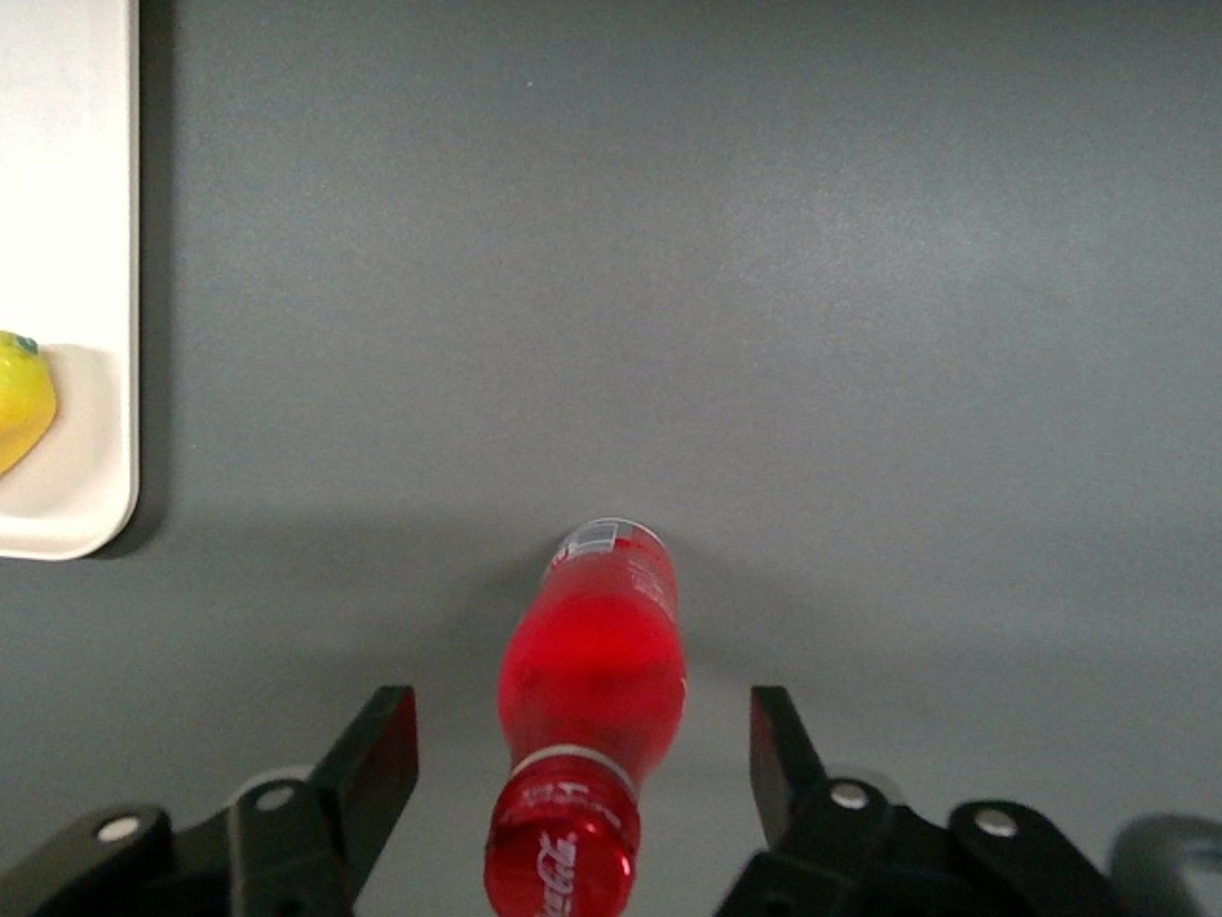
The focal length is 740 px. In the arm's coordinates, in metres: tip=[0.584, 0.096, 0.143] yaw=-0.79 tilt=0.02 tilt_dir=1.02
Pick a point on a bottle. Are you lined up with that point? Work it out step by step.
Bottle: pixel (583, 734)
Spot straight below the gripper: (573, 712)
Error right in the picture ~ 0.001 m
Error up in the picture ~ -0.003 m
Picture right, in the arm's axes = (cos(yaw), sin(yaw)) = (cos(-0.79), sin(-0.79)) = (0.704, -0.710)
Picture up, in the arm's axes = (-sin(yaw), cos(yaw)) = (0.710, 0.704)
Move = error right * picture right + error up * picture up = 0.001 * (0.704, -0.710) + (-0.003) * (0.710, 0.704) = (-0.001, -0.003) m
New position = tip + move = (0.584, 0.096) + (-0.001, -0.003) = (0.583, 0.093) m
Distance to move = sqrt((-0.001)**2 + (-0.003)**2) = 0.003 m
Lined up (within 0.02 m)? 0.003 < 0.02, so yes
